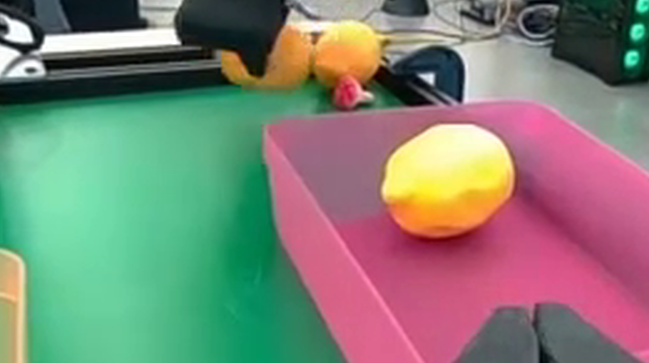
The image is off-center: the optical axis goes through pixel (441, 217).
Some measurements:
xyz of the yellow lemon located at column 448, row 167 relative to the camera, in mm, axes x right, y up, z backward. (7, 25, -468)
